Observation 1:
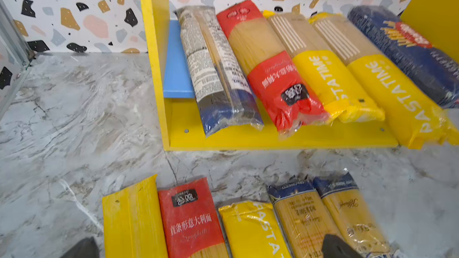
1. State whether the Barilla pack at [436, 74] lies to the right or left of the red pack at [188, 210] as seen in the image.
Right
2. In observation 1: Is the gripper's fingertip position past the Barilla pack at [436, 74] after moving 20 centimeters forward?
No
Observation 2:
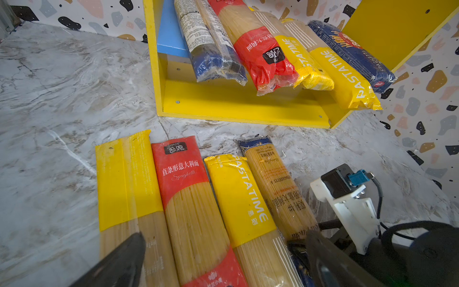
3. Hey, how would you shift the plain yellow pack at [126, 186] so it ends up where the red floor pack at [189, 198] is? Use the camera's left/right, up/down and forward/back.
Right 8.9 centimeters; down 2.1 centimeters; forward 1.1 centimeters
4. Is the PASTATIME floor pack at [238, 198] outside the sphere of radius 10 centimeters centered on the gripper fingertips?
Yes
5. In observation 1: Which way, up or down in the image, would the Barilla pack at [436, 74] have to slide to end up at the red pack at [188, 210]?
Down
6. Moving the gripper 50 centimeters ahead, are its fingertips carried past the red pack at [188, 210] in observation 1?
Yes
